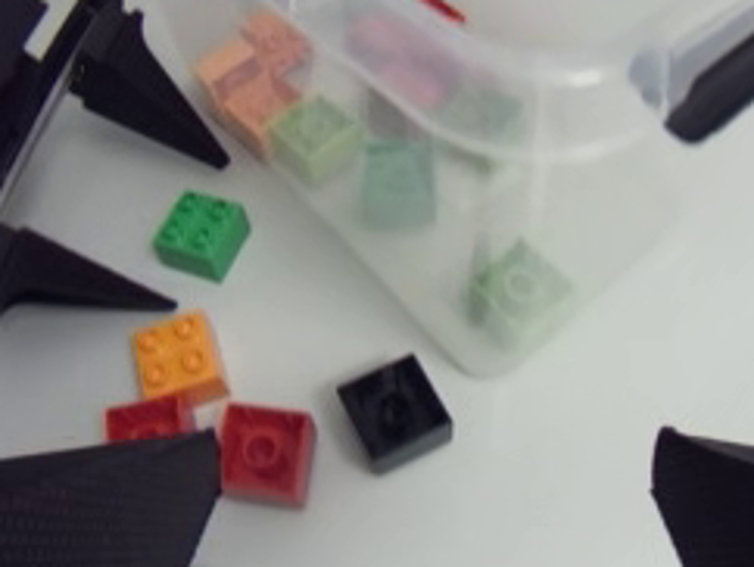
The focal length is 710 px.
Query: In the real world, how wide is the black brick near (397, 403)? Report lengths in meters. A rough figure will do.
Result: 0.03 m.
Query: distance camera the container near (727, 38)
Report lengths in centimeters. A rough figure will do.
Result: 14 cm.
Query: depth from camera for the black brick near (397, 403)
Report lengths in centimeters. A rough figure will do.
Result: 26 cm.
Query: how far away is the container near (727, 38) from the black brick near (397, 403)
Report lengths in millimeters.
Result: 171 mm.
